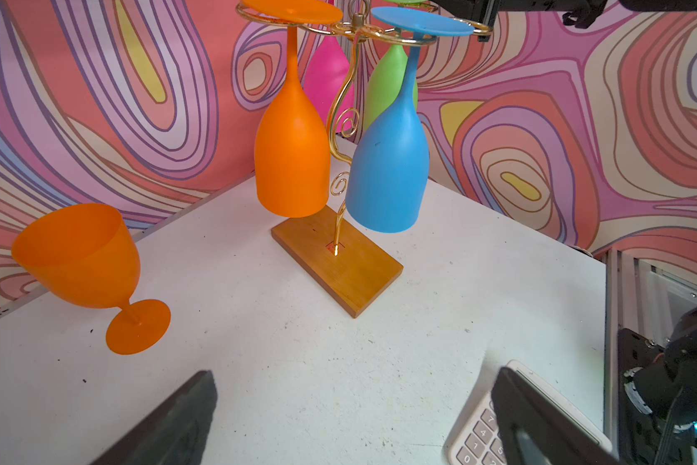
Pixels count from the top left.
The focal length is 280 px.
How far laterally do the gripper fingers have to travel to be aligned with the calculator? right 5.6 inches
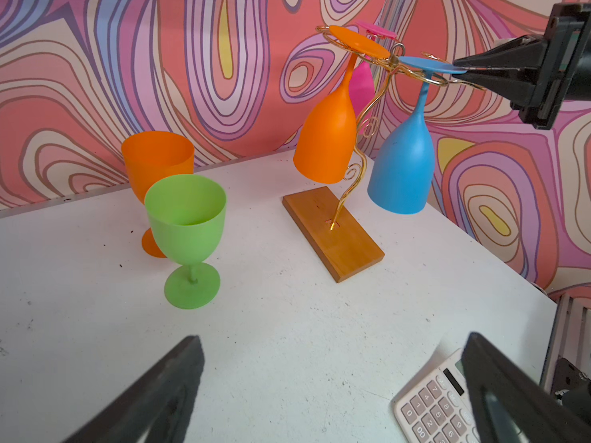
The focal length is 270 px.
How far laterally do the gripper fingers have to travel to be aligned with the calculator? right 5.6 inches
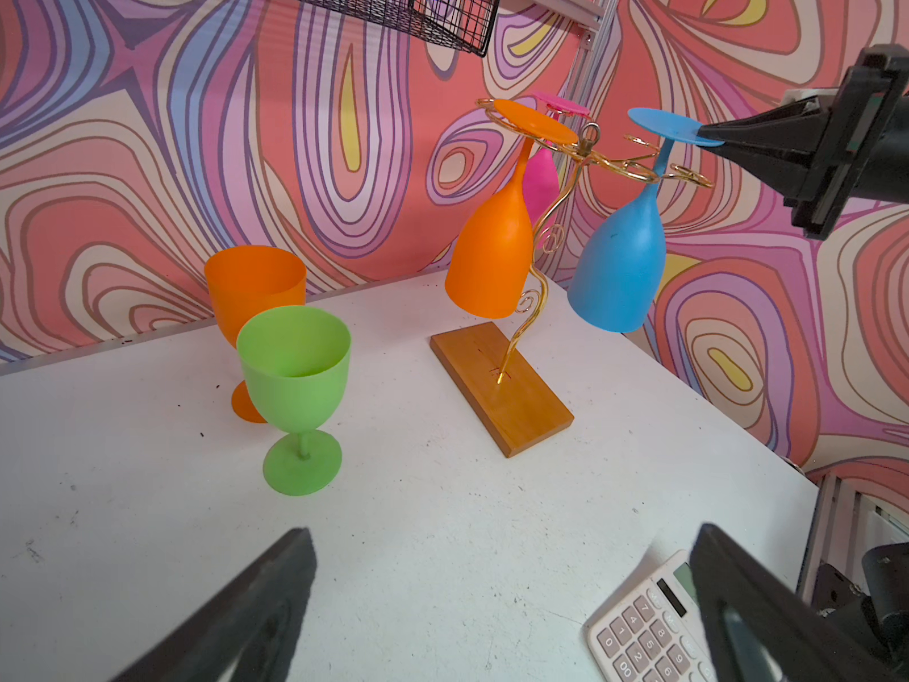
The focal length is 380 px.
How far laterally do the gripper fingers have to travel to be aligned with the calculator? right 5.6 inches
